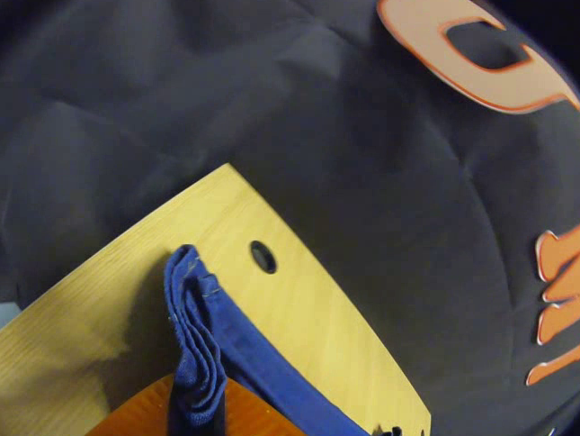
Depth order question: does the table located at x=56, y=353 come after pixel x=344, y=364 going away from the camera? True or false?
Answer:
false
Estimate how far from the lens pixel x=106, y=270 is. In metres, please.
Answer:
Estimated at 0.198 m.
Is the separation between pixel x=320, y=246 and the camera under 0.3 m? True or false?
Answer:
false
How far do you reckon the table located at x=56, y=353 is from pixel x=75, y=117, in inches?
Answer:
roughly 17.7 in
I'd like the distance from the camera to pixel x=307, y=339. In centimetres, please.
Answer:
Depth: 39.0 cm.
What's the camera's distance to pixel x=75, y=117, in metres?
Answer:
Close to 0.370 m.
